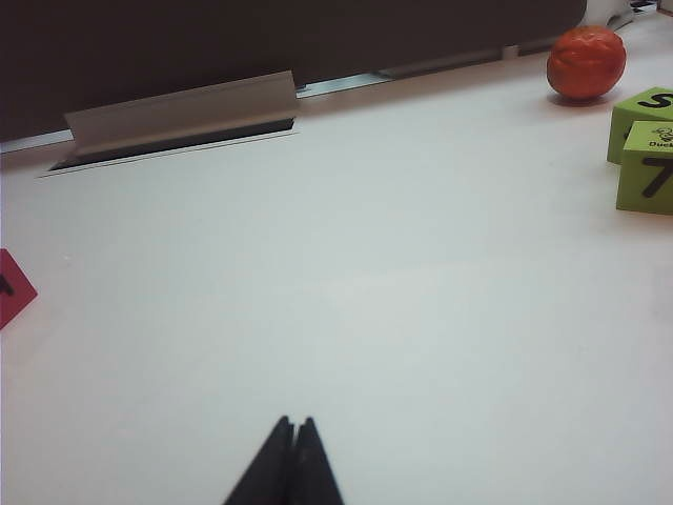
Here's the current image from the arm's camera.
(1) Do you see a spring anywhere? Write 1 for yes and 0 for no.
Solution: 0
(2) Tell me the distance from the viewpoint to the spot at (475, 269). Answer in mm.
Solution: Roughly 332 mm
